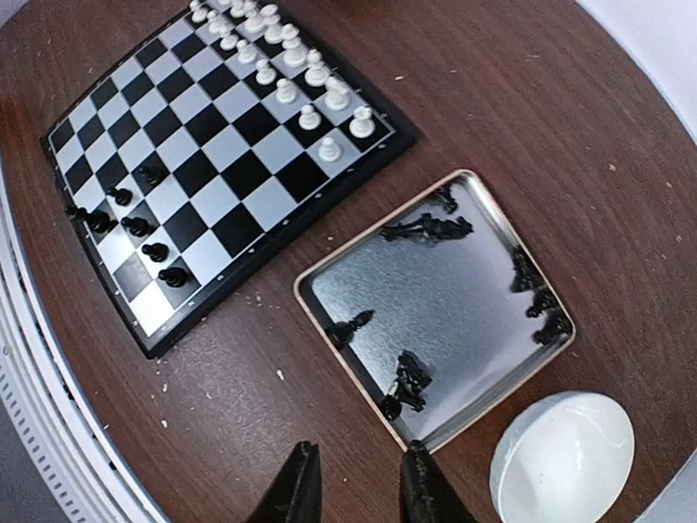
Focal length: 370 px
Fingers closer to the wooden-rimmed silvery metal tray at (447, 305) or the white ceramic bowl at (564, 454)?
wooden-rimmed silvery metal tray
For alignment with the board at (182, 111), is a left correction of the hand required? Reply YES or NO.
YES.
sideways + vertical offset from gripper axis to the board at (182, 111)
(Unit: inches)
6.1 to the left, then 3.6 up
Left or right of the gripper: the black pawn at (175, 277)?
left
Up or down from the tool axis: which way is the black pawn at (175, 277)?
down
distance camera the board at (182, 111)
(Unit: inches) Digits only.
11.3
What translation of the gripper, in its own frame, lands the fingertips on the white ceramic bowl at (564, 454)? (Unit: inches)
6.8 to the right, then 6.3 down, then 3.8 forward
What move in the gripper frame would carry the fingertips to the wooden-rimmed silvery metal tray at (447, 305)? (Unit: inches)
2.7 to the right, then 2.3 down, then 7.0 forward
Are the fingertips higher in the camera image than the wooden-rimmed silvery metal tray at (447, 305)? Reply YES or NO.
NO.
